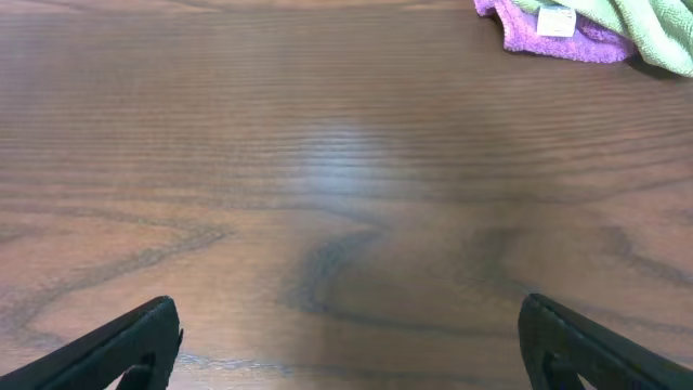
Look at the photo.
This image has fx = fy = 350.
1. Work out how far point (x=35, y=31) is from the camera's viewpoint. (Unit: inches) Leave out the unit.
10.1
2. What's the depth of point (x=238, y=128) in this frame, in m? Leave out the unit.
0.221
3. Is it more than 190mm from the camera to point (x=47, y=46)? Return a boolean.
True
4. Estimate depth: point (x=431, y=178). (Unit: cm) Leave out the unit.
20.6
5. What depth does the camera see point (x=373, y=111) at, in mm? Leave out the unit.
227
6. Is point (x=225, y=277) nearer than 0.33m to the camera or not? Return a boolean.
True
